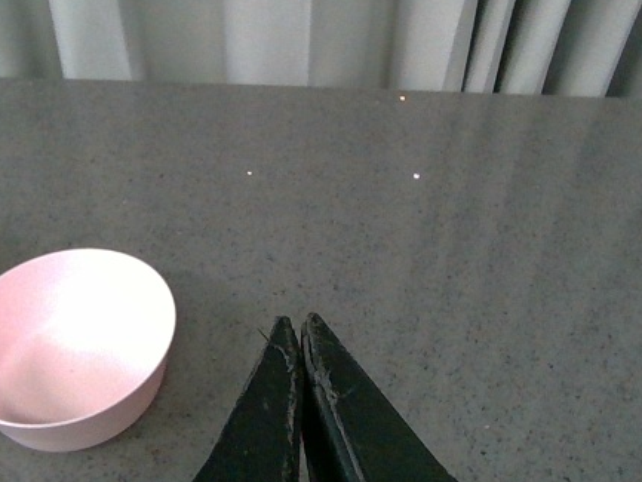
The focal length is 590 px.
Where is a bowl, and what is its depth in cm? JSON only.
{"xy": [58, 352], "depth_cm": 35.5}
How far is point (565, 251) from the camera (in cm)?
43.5
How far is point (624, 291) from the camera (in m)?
0.401
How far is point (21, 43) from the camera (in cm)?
67.3
